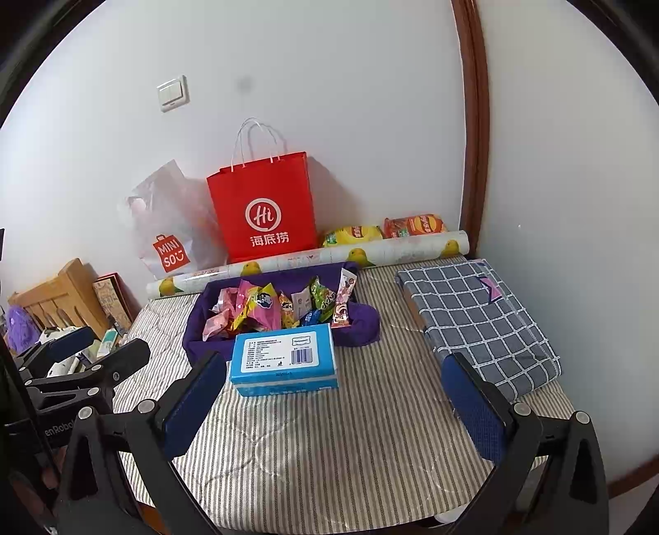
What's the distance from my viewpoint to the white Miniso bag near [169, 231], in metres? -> about 0.51 m
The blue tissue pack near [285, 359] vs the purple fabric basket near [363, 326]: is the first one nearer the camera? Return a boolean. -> true
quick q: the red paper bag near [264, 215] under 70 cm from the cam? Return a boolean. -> true
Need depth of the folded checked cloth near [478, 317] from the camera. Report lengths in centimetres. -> about 41 cm
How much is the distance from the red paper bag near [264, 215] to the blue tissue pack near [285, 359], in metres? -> about 0.35 m
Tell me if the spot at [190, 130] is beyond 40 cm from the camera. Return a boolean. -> true
